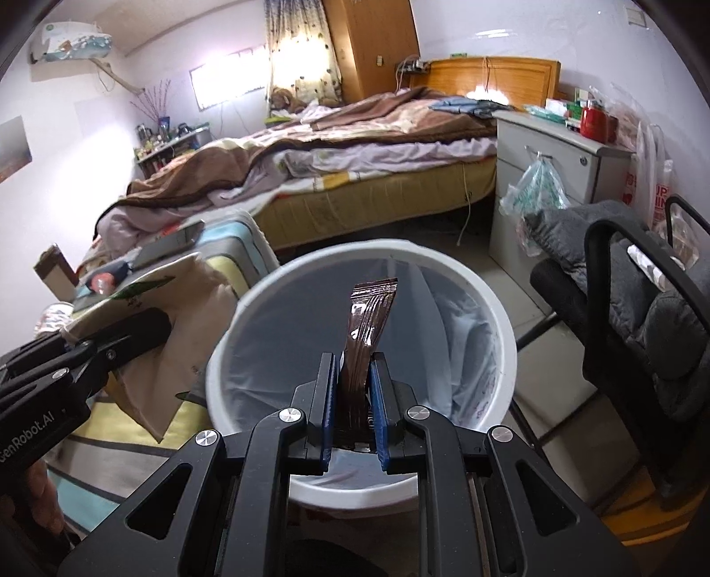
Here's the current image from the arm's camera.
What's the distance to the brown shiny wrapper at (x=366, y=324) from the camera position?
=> I'd say 12 centimetres.
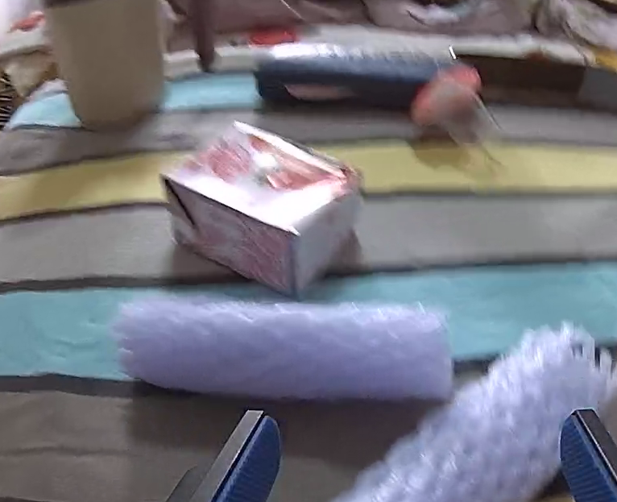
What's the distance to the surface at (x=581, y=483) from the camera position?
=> I'd say 8 centimetres.
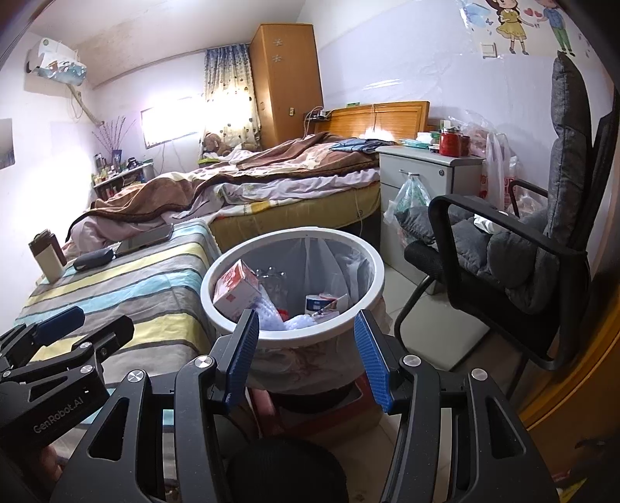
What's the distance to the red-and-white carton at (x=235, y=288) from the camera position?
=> I'd say 27 centimetres.
